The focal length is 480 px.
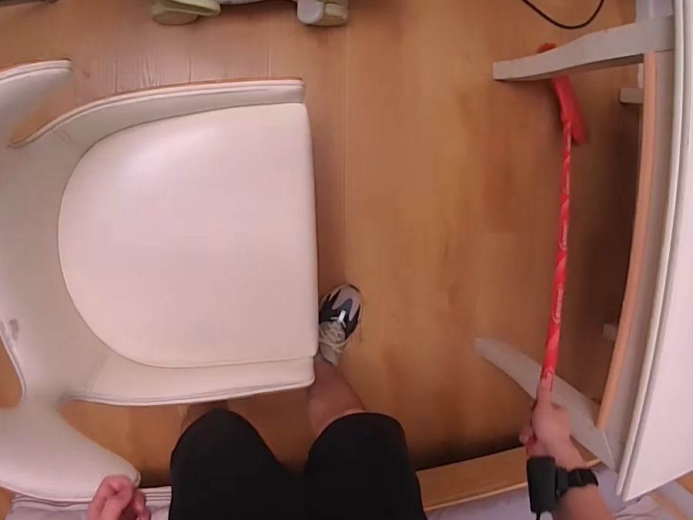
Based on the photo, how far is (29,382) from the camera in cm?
60.4

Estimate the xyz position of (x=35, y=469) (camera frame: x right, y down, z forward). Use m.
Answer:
(-0.416, 0.265, 0.482)

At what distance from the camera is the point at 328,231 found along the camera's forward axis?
1.266 m

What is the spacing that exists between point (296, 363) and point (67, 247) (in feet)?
1.492

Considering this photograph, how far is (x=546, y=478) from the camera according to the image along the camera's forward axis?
0.484 metres

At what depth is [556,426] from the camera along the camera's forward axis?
577mm

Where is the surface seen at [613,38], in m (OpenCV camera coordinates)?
(0.513, -0.447, 0.751)

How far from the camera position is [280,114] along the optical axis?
0.740 meters

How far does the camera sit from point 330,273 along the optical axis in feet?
4.296

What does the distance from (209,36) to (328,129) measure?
403mm

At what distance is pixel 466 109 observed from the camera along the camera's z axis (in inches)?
49.01

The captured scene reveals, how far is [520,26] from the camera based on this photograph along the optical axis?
4.065ft

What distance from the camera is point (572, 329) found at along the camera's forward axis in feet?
4.888

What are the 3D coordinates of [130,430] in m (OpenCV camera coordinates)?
(-0.626, 0.474, 1.194)
